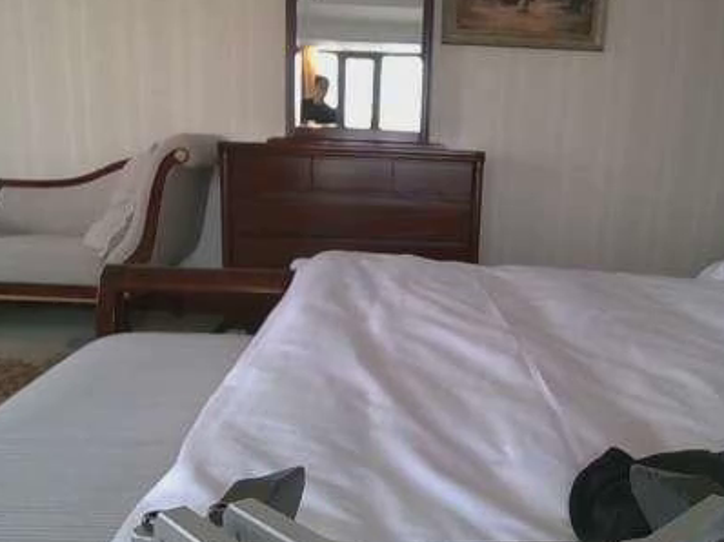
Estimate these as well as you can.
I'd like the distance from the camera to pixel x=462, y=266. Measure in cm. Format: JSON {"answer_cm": 168.8}
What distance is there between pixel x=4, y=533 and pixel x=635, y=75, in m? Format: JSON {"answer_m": 3.506}
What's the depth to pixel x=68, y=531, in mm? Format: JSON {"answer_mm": 859}
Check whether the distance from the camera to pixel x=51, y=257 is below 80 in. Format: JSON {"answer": false}
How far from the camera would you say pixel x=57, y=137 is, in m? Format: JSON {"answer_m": 3.731}
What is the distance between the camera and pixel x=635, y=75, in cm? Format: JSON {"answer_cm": 356.9}
